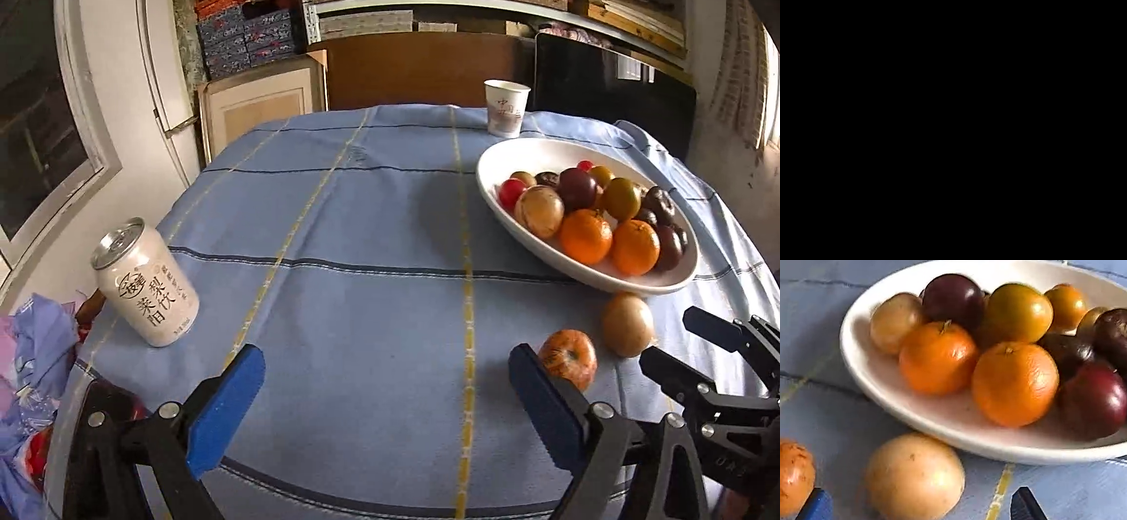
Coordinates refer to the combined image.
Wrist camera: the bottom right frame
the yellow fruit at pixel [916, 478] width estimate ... 44 mm
